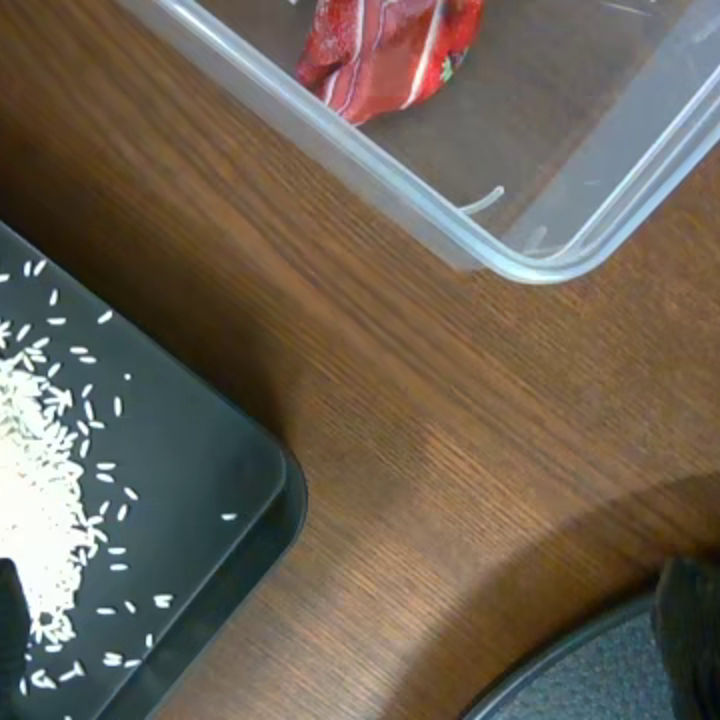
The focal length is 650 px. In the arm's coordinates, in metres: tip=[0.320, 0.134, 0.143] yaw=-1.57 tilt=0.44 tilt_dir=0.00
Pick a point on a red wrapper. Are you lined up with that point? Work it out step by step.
Red wrapper: at (381, 59)
Going straight down, the gripper lands at: (342, 443)
Gap right in the picture ≈ 0.011 m
Gap up in the picture ≈ 0.132 m
Picture right, in the arm's axes = (cos(yaw), sin(yaw)) = (cos(-1.57), sin(-1.57)) = (0.001, -1.000)
Picture up, in the arm's axes = (-sin(yaw), cos(yaw)) = (1.000, 0.001)
Move = gap right · picture right + gap up · picture up = 0.011 · (0.001, -1.000) + 0.132 · (1.000, 0.001) = (0.132, -0.011) m
New position = tip + move = (0.320, 0.134) + (0.132, -0.011) = (0.452, 0.123) m
Length of the move = √(0.132² + (-0.011)²) = 0.132 m
Lined up (within 0.02 m)? 0.132 ≥ 0.02, so no
